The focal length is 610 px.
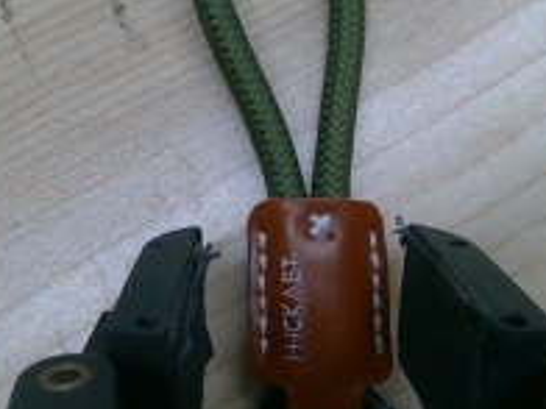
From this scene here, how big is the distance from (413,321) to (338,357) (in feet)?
0.06

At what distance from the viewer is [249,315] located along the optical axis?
0.339ft

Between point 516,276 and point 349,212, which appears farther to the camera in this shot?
point 516,276

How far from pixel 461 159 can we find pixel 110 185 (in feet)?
0.22

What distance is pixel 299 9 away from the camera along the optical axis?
12.2 centimetres

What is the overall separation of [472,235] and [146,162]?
0.06 metres

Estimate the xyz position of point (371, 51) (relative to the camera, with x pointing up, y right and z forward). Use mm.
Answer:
(30, 19, 121)

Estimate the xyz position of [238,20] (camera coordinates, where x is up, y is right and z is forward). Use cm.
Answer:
(3.5, -0.7, 11.7)

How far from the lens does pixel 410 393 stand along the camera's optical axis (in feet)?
0.36

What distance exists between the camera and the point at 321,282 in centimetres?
10.2

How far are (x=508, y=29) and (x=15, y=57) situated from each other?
3.83 inches

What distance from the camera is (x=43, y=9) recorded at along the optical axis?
121mm

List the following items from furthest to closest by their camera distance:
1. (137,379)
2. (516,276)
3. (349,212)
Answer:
(516,276) → (349,212) → (137,379)

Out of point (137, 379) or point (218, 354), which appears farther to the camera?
point (218, 354)

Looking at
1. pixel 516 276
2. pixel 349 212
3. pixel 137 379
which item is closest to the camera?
pixel 137 379

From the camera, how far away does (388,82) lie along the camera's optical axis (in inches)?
4.71

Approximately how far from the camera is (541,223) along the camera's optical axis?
0.381 feet

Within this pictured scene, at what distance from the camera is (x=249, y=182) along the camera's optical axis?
117 millimetres

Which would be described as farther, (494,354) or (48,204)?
(48,204)

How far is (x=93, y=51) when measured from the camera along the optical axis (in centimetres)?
12.0

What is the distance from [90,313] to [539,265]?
0.09 metres

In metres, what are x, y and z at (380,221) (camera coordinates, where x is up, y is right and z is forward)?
(-0.003, 0.016, 0.092)
